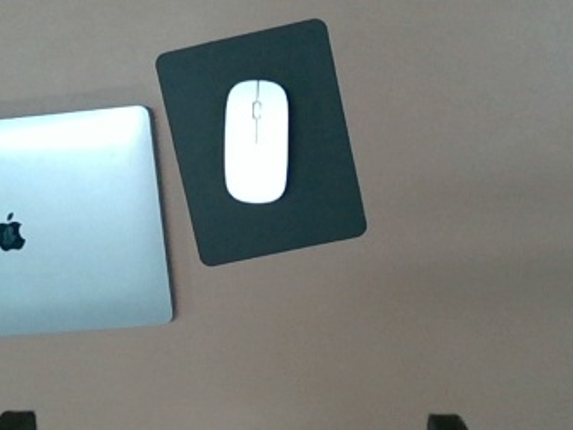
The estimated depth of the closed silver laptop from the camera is 64.1 cm.
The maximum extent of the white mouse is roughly 11.4 cm.
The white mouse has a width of 6.0 cm.
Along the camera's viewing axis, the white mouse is 60.9 cm out.
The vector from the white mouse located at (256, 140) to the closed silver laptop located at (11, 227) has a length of 25.5 cm.
